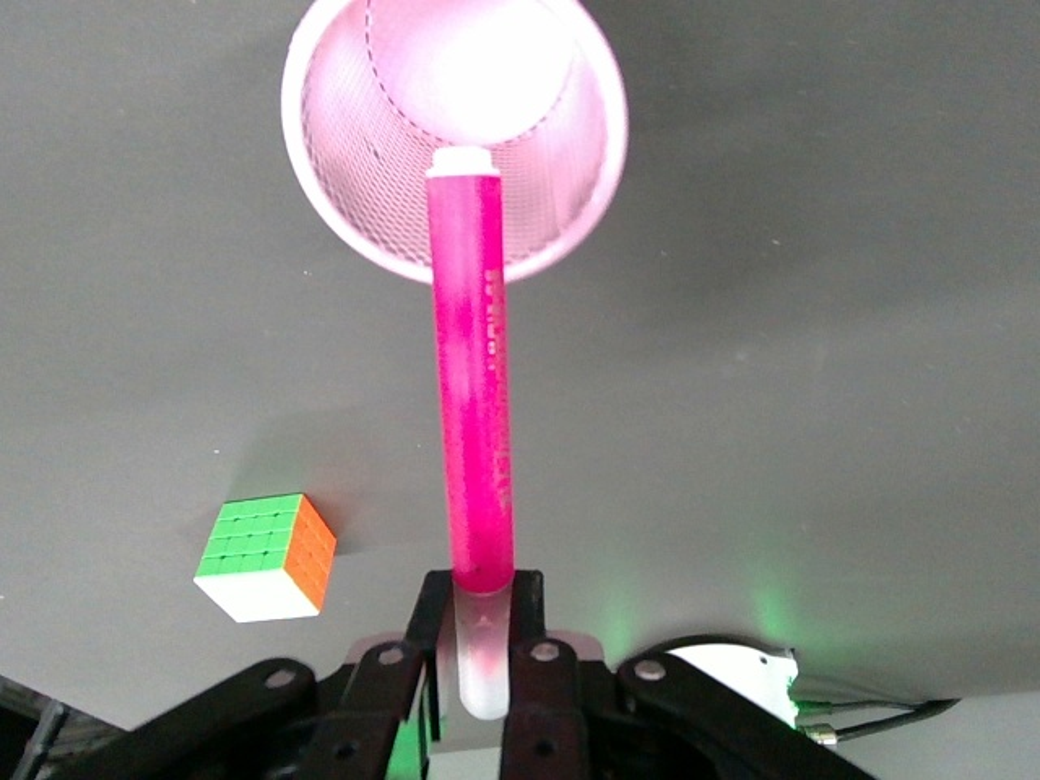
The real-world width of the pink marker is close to 14 mm.
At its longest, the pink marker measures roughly 98 mm.
